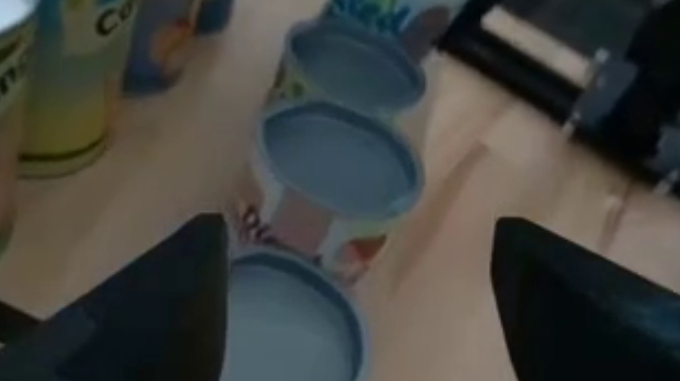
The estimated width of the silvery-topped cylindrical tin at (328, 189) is 2 inches.
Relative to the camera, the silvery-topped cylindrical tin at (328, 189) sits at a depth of 10 inches.
